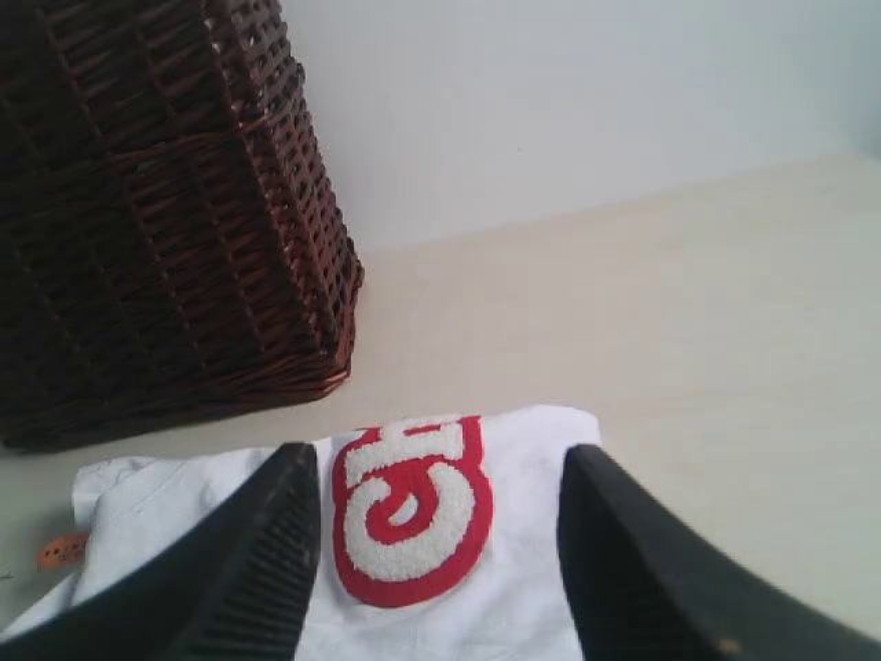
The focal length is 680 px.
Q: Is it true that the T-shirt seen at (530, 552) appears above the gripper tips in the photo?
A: No.
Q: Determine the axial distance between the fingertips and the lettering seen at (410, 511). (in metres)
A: Roughly 0.175 metres.
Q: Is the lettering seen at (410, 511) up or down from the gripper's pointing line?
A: Move down.
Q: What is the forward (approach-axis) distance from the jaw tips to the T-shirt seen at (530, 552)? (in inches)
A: 5.8 inches.
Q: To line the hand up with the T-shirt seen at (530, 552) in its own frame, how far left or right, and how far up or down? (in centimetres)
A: Go 4.4 centimetres right and 14.2 centimetres down.
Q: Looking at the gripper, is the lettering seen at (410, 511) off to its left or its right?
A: Left, that's it.
